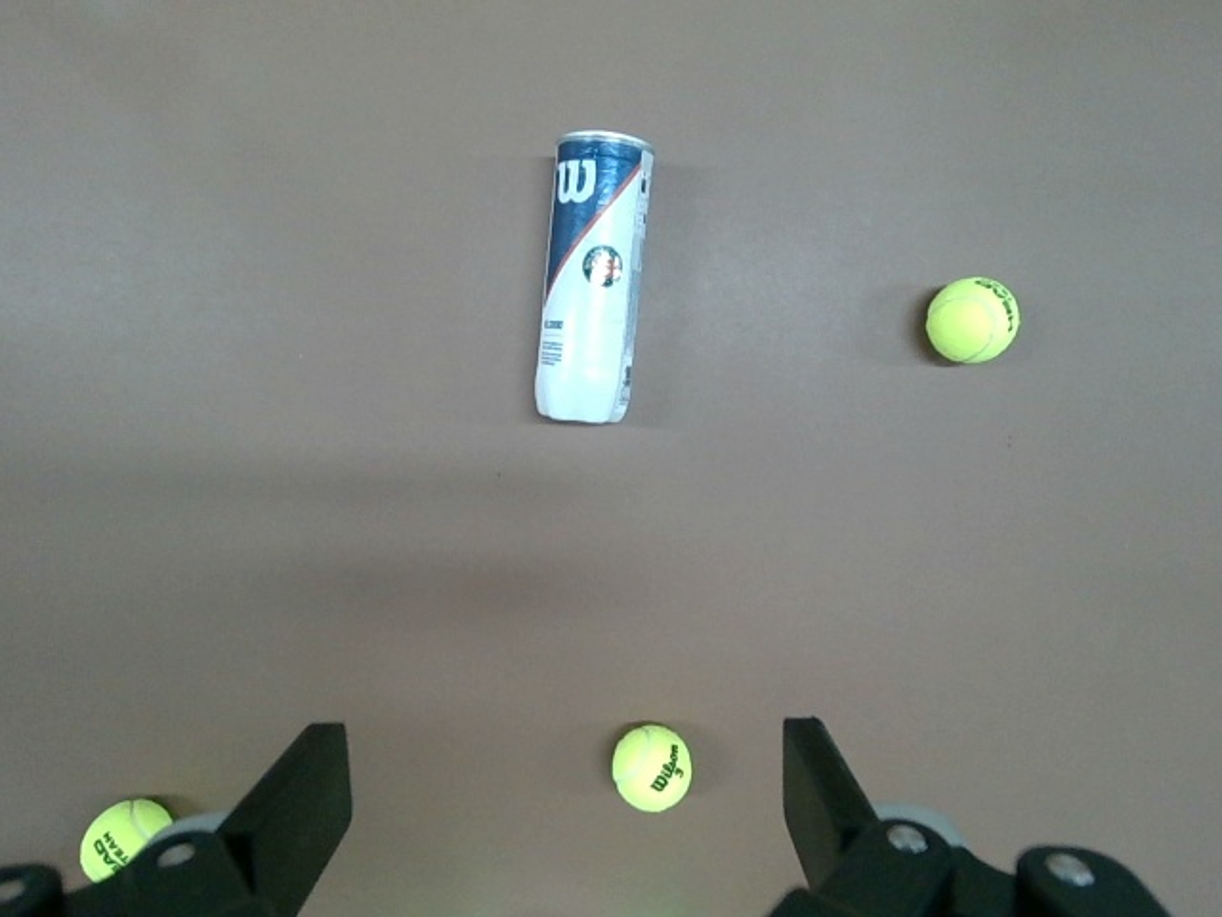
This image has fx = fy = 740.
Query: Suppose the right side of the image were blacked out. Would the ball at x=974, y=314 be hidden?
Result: yes
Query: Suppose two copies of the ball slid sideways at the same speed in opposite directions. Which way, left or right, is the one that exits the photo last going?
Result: left
